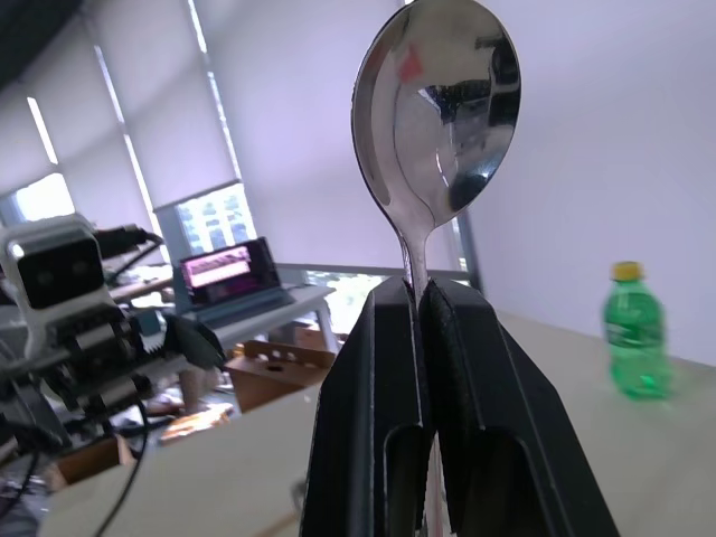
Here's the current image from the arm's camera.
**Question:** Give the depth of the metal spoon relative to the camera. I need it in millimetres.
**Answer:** 104 mm

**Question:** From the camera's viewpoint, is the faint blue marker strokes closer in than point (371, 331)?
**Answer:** can't see any faint blue marker strokes

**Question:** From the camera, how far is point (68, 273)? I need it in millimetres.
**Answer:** 244 mm

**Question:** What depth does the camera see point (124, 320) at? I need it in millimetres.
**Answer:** 262 mm

